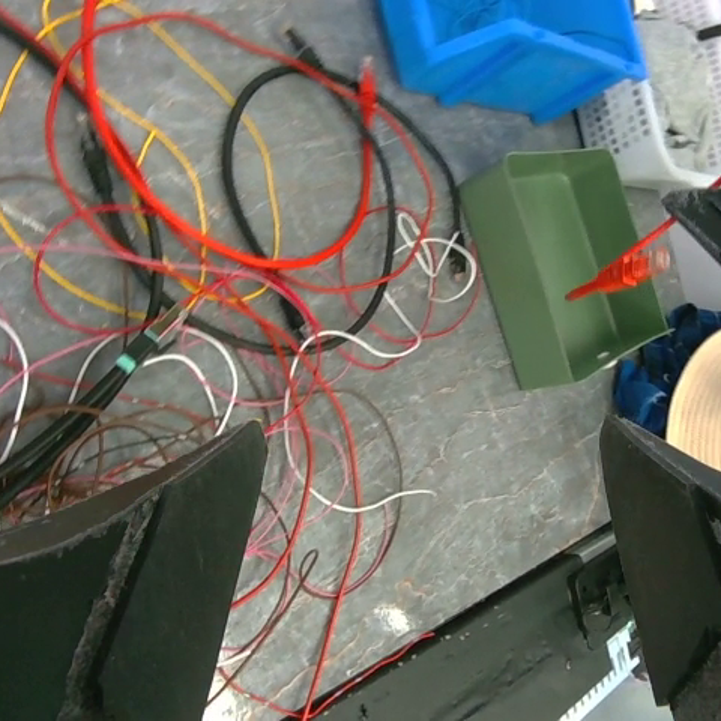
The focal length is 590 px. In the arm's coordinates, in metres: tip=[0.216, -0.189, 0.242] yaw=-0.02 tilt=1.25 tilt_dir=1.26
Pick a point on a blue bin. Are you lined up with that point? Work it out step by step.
Blue bin: pixel (535, 59)
Where the gripper would land, going straight down: (159, 482)
Error right in the picture ≈ 0.224 m
Error up in the picture ≈ 0.343 m
Picture right, in the arm's axes = (cos(yaw), sin(yaw)) = (cos(-0.02), sin(-0.02)) = (1.000, -0.020)
Picture up, in the arm's axes = (-sin(yaw), cos(yaw)) = (0.020, 1.000)
Move = error right * picture right + error up * picture up = 0.224 * (1.000, -0.020) + 0.343 * (0.020, 1.000) = (0.231, 0.339) m
Target = tip + move = (0.216, -0.189) + (0.231, 0.339) = (0.447, 0.150) m
Distance to move = sqrt(0.231^2 + 0.339^2) = 0.410 m
Lined up (within 0.02 m)? 0.410 >= 0.02, so no
